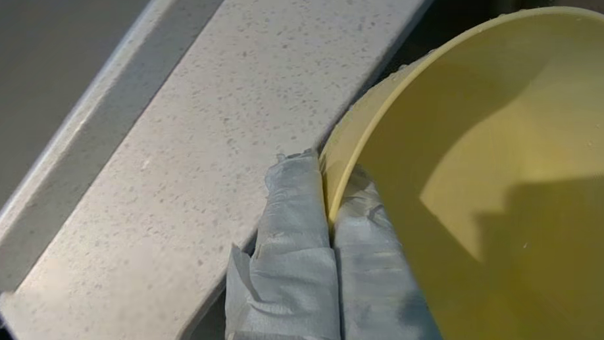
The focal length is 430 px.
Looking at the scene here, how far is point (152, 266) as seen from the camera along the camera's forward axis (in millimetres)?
303

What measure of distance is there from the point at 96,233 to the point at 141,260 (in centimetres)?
5.0

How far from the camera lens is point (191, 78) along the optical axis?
13.30 inches

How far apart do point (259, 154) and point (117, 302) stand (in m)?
0.154

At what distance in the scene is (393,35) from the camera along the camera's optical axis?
30.2 cm

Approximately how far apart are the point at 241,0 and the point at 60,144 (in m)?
0.181

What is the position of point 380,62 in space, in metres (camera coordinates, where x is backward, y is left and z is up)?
(-0.301, -0.054, 0.074)

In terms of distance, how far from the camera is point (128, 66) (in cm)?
31.7

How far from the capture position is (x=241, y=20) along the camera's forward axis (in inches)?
13.33

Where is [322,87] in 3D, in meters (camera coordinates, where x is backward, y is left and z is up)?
(-0.304, -0.014, 0.058)

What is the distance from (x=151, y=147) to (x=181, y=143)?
0.028 metres

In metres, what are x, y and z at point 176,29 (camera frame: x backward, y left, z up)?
(-0.330, 0.099, 0.109)

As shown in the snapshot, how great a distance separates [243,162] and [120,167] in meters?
0.109

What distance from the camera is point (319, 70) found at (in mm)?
308

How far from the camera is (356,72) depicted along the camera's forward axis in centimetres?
30.1

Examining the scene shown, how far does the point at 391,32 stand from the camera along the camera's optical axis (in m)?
0.302

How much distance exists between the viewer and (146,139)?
33.5 centimetres

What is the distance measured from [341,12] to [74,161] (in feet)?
0.764
